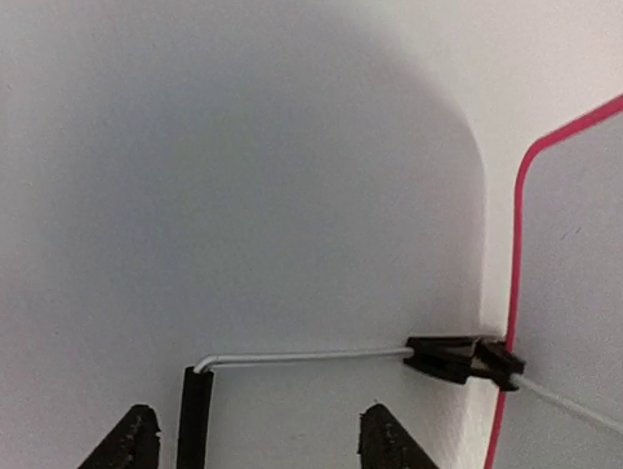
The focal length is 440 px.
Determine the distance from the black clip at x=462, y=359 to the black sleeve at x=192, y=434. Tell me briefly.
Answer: Best guess: 4.6 in.
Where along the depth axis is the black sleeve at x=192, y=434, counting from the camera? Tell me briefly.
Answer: 5.6 in or so.
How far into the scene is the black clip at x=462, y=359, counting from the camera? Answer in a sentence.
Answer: I'd say 7.2 in.
